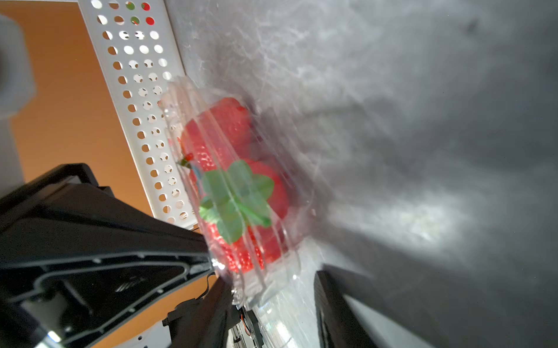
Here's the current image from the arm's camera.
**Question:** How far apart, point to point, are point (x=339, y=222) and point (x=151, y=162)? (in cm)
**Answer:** 23.9 cm

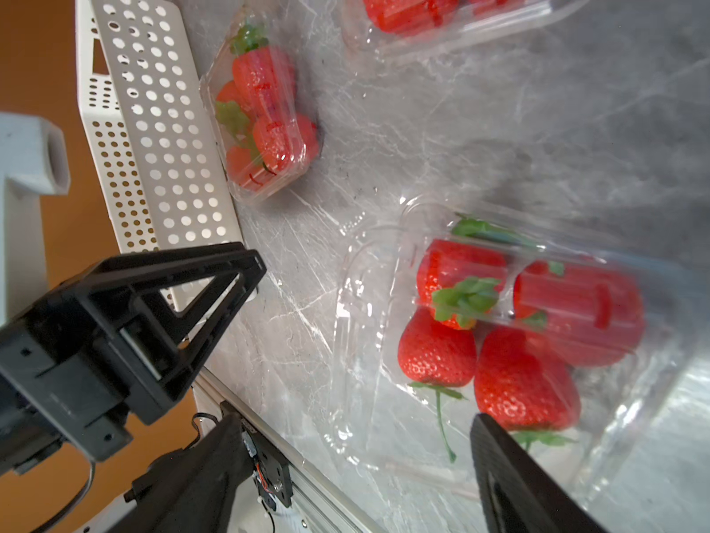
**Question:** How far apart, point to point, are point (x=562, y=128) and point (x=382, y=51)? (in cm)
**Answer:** 10.1 cm

